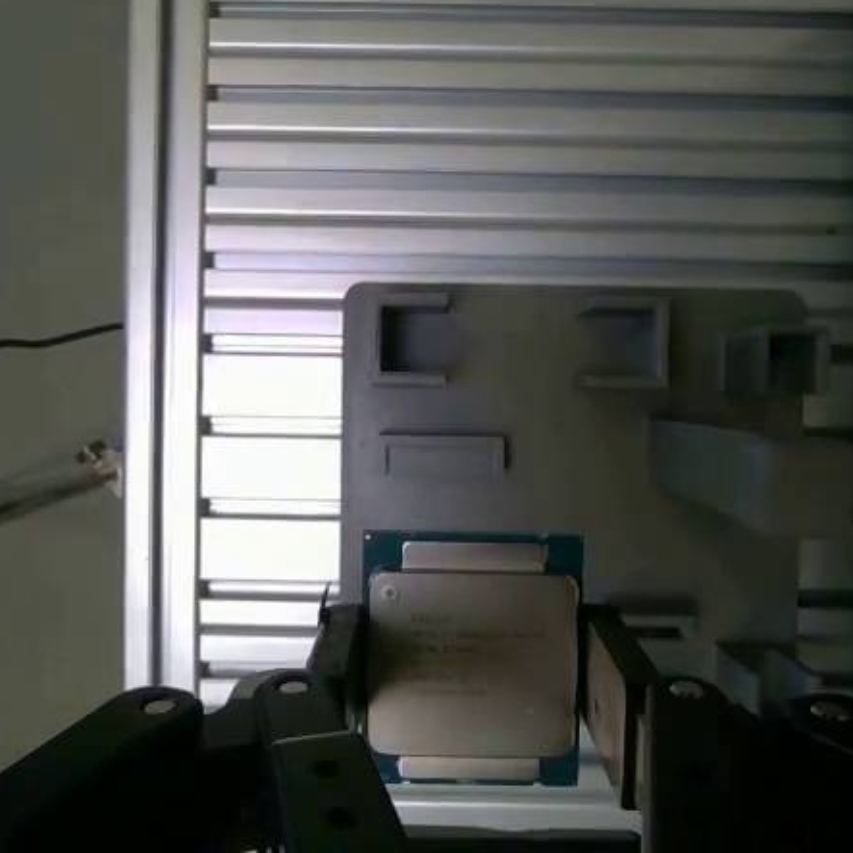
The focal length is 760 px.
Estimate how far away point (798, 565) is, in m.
0.361
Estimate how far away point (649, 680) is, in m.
0.124
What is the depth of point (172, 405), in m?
0.366
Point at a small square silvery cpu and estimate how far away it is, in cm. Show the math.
Pixel: (472, 640)
Edge pixels: (468, 780), (473, 536)
Apparent size = √((473 − 468)² + (780 − 536)²) = 244 px
Physical size ≈ 5.0 cm
Distance = focal length × physical size / apparent size = 760 × 5.0 / 244 = 15.6 cm
